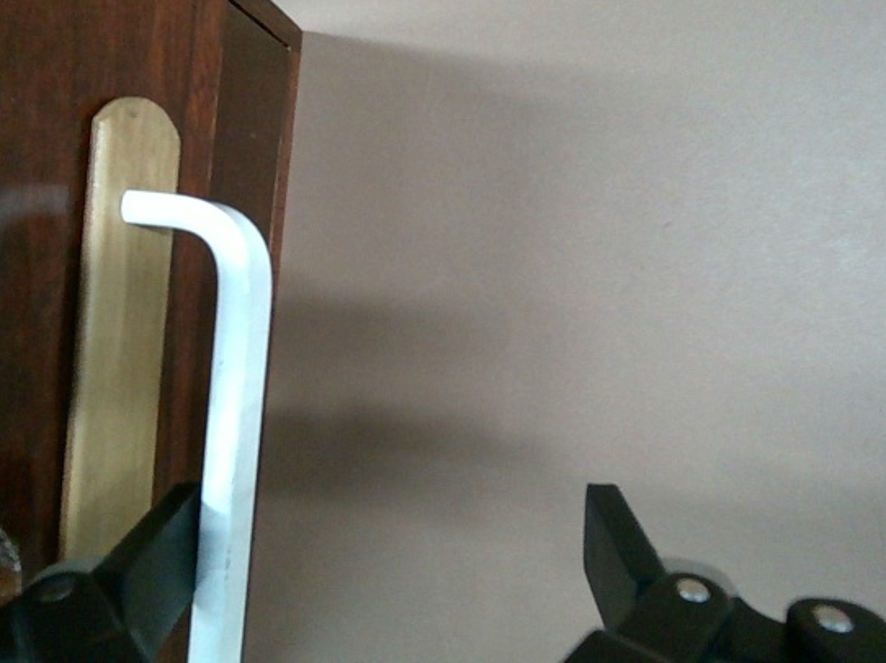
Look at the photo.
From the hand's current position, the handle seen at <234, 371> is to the left.
